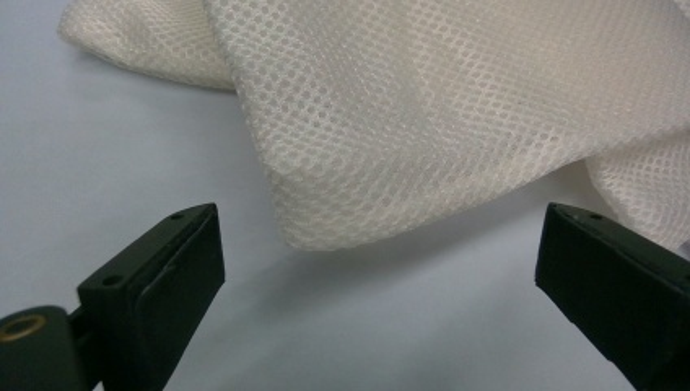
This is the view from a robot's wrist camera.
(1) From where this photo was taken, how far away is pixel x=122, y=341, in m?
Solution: Its depth is about 0.059 metres.
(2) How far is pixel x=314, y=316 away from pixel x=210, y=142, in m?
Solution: Just about 0.086 metres.
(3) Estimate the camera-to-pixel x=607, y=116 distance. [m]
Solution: 0.156 metres.
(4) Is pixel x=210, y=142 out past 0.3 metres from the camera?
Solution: no
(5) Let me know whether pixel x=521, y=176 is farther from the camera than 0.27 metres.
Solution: no
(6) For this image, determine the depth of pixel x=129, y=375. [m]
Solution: Somewhere near 0.060 metres.
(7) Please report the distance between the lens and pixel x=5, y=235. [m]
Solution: I'd say 0.128 metres.
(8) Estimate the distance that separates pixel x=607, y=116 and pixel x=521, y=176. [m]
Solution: My estimate is 0.059 metres.
